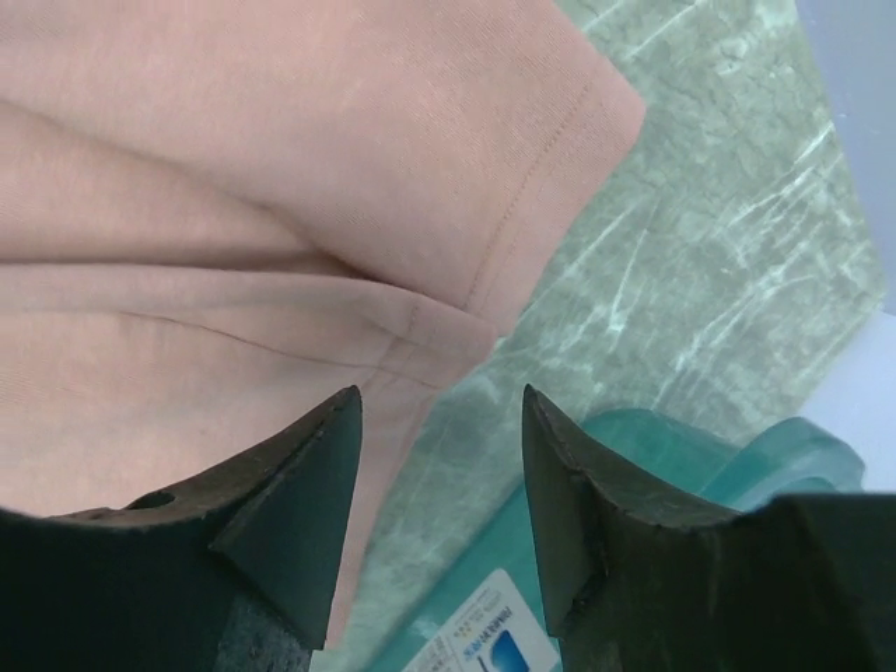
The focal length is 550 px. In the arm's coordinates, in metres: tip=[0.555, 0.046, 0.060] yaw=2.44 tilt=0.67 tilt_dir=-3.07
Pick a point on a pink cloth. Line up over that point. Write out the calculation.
Pink cloth: pixel (272, 203)
Spot straight below the gripper: (396, 359)
Error right in the image: about -0.032 m
Error up in the image: about 0.052 m
Image right, in the arm's axes = (cos(yaw), sin(yaw)) = (cos(2.44), sin(2.44)) = (-0.764, 0.645)
Image up, in the arm's axes = (-sin(yaw), cos(yaw)) = (-0.645, -0.764)
Move = error right * image right + error up * image up = -0.032 * (-0.764, 0.645) + 0.052 * (-0.645, -0.764) = (-0.009, -0.060) m
Goal = tip + move = (0.555, 0.046) + (-0.009, -0.060) = (0.546, -0.014) m
Distance to move = sqrt((-0.009)^2 + (-0.060)^2) = 0.061 m
Already lined up (within 0.02 m)? 0.061 >= 0.02, so no
